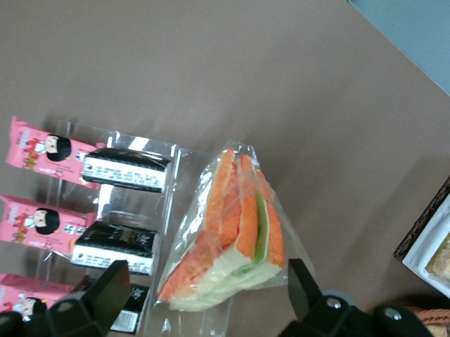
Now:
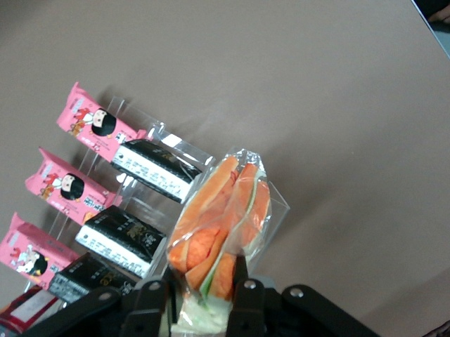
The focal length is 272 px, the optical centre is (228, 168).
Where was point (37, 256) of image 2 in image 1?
[33, 301]
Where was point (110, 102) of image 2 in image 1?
[57, 128]
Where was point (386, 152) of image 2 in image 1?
[325, 96]
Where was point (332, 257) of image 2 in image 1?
[311, 202]
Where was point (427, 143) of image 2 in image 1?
[355, 78]
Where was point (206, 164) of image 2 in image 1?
[172, 155]
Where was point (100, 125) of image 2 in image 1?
[55, 150]
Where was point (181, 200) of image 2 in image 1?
[161, 189]
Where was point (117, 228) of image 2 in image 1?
[108, 238]
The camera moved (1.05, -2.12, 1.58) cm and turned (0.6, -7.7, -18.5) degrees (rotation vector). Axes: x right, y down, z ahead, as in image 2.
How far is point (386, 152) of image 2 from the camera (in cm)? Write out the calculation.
Same point in image 1: (325, 96)
Lens distortion: small
With the camera's turn undone = (325, 96) rotated by (-0.6, 7.7, 18.5) degrees = (387, 137)
Parallax in y = 137 - 152 = -15 px
Pixels from centre = 137 - 168 = -31 px
Depth = (focal length * move down - pixels from centre * move ahead) / parallax = (272 * (-2.12) - (-31) * 1.58) / (-15) = (-576.64 - (-48.98)) / (-15) = -527.66 / (-15) = 35.2 cm
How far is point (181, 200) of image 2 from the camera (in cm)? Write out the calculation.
Same point in image 1: (161, 189)
Lens distortion: small
With the camera's turn undone = (161, 189) rotated by (-0.6, 7.7, 18.5) degrees = (195, 175)
Parallax in y = 175 - 200 = -25 px
Pixels from centre = 175 - 168 = 7 px
Depth = (focal length * move down - pixels from centre * move ahead) / parallax = (272 * (-2.12) - 7 * 1.58) / (-25) = (-576.64 - 11.06) / (-25) = -587.7 / (-25) = 23.5 cm
